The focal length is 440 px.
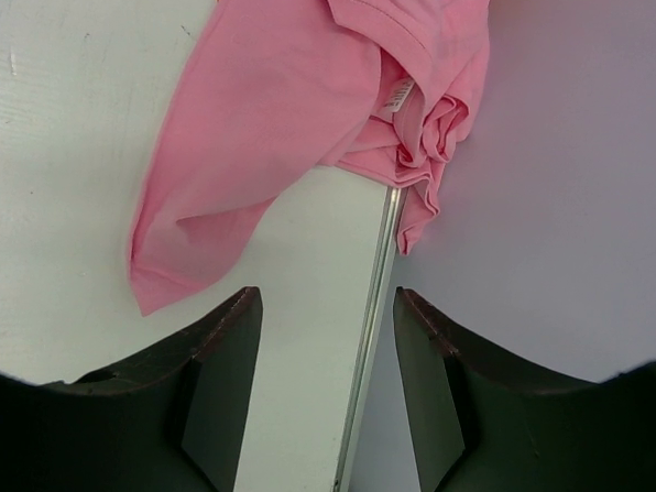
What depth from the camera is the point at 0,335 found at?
22.9cm

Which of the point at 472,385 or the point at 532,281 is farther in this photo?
the point at 532,281

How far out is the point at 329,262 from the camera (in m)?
0.34

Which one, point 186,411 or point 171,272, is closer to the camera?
point 186,411

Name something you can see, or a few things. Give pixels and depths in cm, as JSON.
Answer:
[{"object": "pale pink t-shirt", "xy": [296, 107], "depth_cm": 26.4}, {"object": "lilac wall", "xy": [571, 195], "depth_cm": 30.9}]

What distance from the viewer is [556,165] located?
0.32 meters

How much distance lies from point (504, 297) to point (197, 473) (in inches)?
12.26

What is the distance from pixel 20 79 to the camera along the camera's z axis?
21.2 cm

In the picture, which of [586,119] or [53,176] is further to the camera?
[586,119]

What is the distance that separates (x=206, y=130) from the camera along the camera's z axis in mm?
259

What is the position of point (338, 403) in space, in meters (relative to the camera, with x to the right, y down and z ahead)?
(0.009, 0.136, 0.376)

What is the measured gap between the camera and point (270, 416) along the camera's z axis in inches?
13.33

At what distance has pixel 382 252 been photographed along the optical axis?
0.38 metres

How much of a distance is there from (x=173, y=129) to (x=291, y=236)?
11.0 cm

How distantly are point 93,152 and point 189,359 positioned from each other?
0.646 feet

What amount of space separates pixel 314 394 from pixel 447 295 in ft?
0.48

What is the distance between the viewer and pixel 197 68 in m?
0.26

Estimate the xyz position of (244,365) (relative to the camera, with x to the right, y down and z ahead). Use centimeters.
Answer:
(-2.4, 3.4, 12.5)
